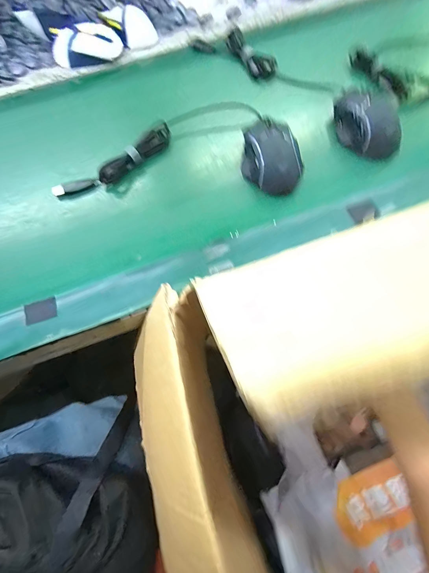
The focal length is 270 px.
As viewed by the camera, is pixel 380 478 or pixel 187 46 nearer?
pixel 380 478

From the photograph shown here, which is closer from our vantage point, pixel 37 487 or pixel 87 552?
pixel 87 552

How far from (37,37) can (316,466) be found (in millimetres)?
833

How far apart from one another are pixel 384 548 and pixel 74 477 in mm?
410

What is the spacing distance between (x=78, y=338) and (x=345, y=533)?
42.1 centimetres

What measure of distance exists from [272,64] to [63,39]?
0.36 m

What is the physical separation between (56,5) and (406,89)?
1.954 ft

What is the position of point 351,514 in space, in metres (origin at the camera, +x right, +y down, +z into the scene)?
(0.181, 0.301, 0.358)

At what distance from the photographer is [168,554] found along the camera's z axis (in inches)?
10.89

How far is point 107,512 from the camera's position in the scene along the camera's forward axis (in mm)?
329

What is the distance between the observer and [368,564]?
0.34 metres

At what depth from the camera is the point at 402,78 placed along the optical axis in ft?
1.31

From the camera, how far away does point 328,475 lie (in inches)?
14.88

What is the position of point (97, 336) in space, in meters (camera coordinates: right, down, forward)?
(-0.142, 0.061, 0.328)

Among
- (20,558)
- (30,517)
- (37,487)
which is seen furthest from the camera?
(37,487)

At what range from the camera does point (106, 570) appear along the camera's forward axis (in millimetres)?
300

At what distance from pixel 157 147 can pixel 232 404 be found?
40.3cm

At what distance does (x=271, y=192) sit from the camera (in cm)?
34.9

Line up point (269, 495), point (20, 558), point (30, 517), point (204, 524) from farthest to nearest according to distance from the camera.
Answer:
point (269, 495) → point (30, 517) → point (20, 558) → point (204, 524)

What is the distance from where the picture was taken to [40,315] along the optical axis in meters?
0.30

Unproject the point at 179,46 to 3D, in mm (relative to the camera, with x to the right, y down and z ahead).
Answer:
(-64, -434, 489)

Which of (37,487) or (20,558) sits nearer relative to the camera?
(20,558)

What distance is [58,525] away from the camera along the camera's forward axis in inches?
12.04
